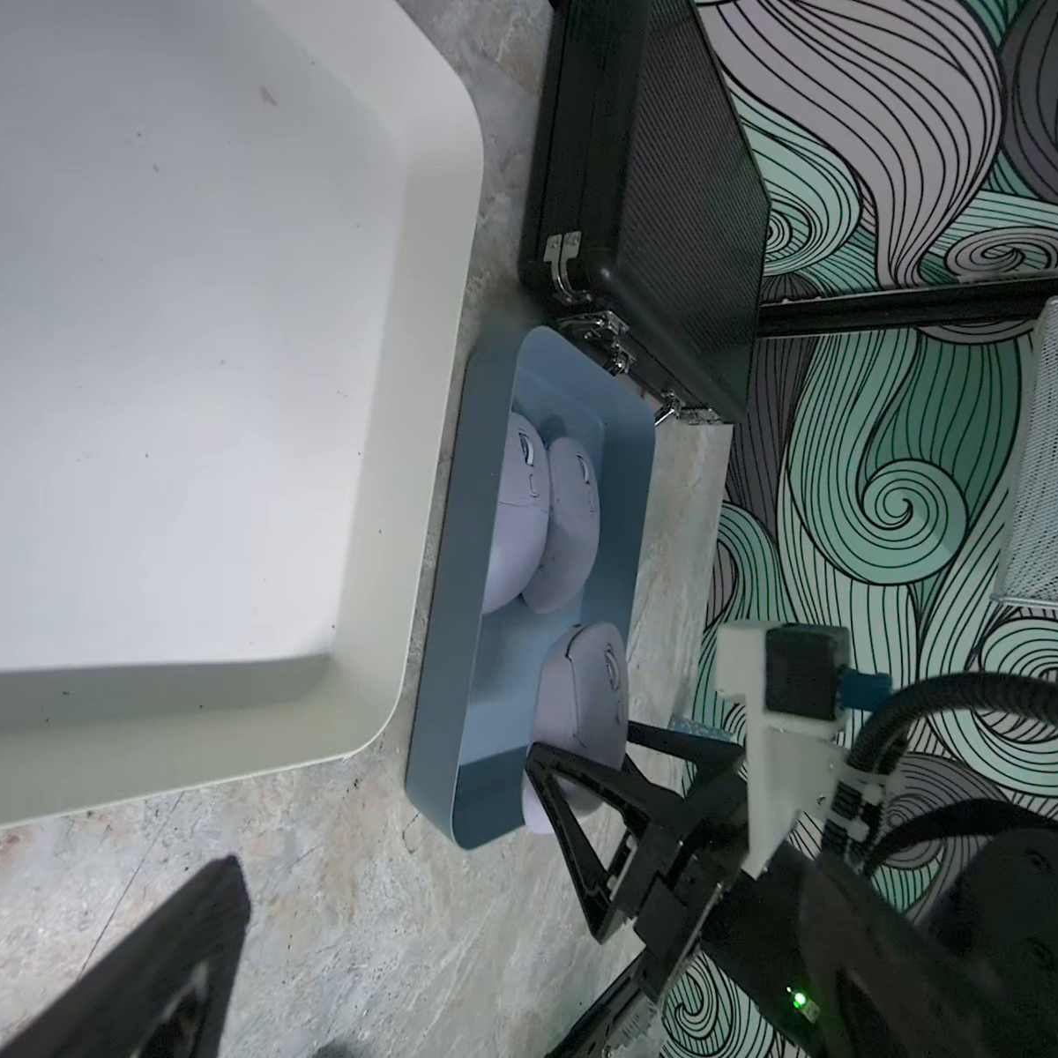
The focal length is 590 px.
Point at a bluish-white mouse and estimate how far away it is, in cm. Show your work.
Position in the image: (571, 534)
Edges: (552, 612), (582, 447)
Size in the image = sqrt((582 - 552)^2 + (612 - 447)^2) = 168 px
Real size ≈ 10.5 cm
Depth = focal length * real size / size in the image = 590 * 10.5 / 168 = 36.9 cm
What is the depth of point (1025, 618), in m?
0.626
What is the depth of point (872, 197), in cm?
55.5
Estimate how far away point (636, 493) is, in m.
0.462
